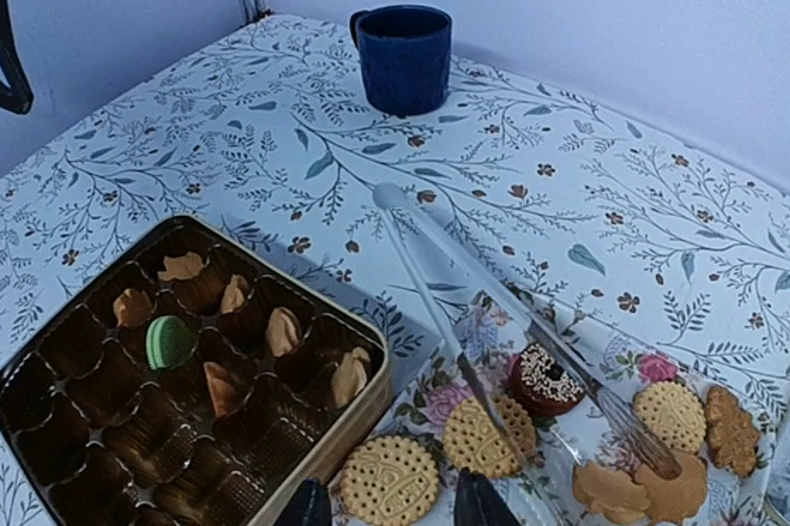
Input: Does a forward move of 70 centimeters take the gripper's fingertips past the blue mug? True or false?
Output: True
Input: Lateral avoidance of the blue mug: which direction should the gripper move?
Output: Left
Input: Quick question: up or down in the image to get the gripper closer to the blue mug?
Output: Up
